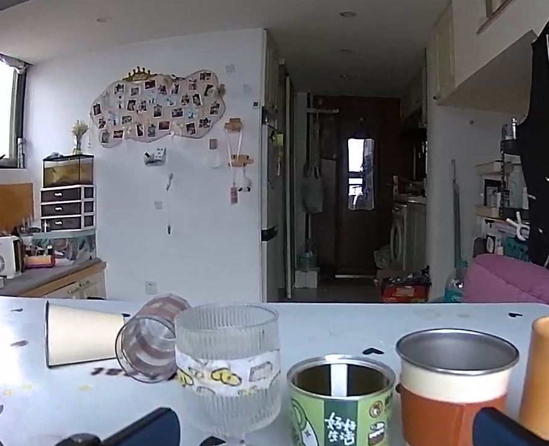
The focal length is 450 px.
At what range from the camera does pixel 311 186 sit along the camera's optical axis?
4438 millimetres

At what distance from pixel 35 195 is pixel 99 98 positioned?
31.92 inches

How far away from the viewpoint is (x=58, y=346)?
1.593ft

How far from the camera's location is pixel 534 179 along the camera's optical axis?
41.15 inches

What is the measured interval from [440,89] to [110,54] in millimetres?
2078

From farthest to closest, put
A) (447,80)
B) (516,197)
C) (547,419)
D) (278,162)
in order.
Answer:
1. (278,162)
2. (447,80)
3. (516,197)
4. (547,419)

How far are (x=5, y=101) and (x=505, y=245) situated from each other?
3.117m

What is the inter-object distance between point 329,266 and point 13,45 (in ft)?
11.849

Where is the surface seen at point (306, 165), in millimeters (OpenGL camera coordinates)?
(319, 588, -4599)

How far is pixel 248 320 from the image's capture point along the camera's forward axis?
1.054ft

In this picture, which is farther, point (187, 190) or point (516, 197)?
point (187, 190)

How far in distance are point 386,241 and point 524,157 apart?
142.15 inches

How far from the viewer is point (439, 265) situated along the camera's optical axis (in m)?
2.572

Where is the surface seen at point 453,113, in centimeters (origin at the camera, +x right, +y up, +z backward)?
(100.3, 66.2, -243.7)

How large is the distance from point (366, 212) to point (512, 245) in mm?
3311

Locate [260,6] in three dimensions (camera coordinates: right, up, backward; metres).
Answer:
(-0.104, 1.183, -2.283)

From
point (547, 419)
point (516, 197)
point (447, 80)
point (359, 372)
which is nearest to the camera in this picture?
point (547, 419)

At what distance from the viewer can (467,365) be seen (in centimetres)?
27.2

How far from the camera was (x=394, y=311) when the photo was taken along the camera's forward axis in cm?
72.2

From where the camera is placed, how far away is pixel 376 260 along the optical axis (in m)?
4.457

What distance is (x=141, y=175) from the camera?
279.8 centimetres

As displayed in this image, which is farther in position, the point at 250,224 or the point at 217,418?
the point at 250,224

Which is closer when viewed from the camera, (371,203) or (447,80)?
(447,80)
